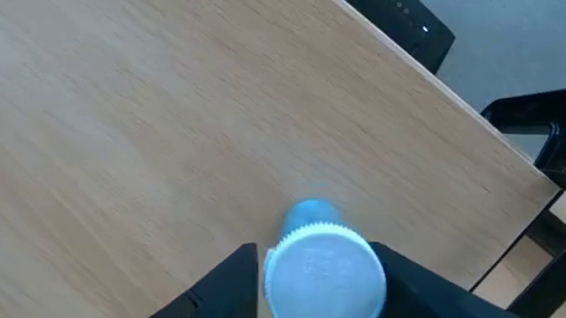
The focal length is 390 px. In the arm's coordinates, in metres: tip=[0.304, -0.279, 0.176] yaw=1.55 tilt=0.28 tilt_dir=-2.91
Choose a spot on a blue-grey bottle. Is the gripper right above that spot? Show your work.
Blue-grey bottle: pixel (323, 280)
Going straight down, the gripper lands at: (317, 256)
Gap right in the picture ≈ 0.000 m
Gap up in the picture ≈ 0.002 m
Picture right, in the arm's axes = (cos(yaw), sin(yaw)) = (cos(1.55), sin(1.55)) = (0.021, 1.000)
Picture up, in the arm's axes = (-sin(yaw), cos(yaw)) = (-1.000, 0.021)
Move = gap right · picture right + gap up · picture up = 0.000 · (0.021, 1.000) + 0.002 · (-1.000, 0.021) = (-0.002, 0.000) m
New position = tip + move = (0.304, -0.279) + (-0.002, 0.000) = (0.302, -0.279) m
Distance to move = √((-0.002)² + 0.000²) = 0.002 m
Lined up (within 0.02 m)? 0.002 < 0.02, so yes
